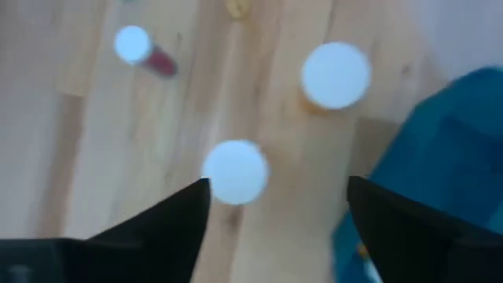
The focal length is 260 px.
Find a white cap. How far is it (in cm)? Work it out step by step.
Location: (235, 170)
Edges: (220, 142), (253, 200)
Apparent span = √((253 − 220)² + (200 − 142)²) = 67 px
True span ≈ 4.6 cm
Depth = focal length × true span ÷ apparent span = 260 × 4.6 ÷ 67 = 17.9 cm
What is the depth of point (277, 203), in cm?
24.1
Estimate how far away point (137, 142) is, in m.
0.251
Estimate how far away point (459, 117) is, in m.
0.227
